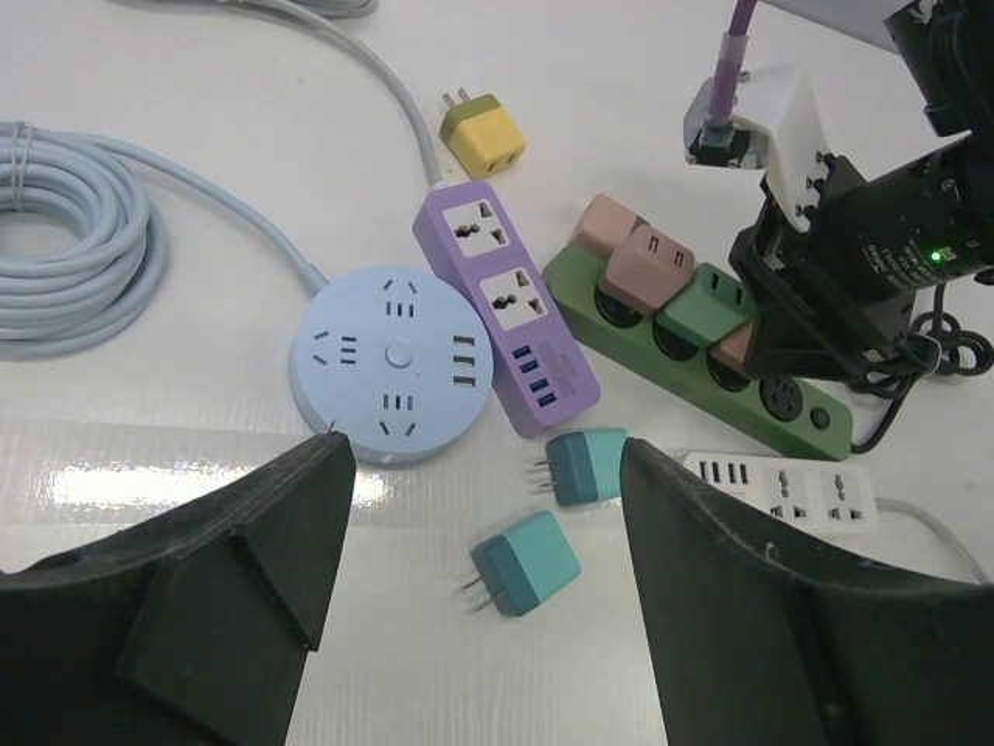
Operator: If the round blue socket hub at (390, 358) tows the green power strip at (816, 417) behind it, which way is the pair heading in the image, left or right?
Robot: left
Operator: To stop the green power strip at (816, 417) from being pushed sideways into the round blue socket hub at (390, 358), which side of the green power strip at (816, 417) should a stopper go on, right or left, as the camera sees it?
Robot: left
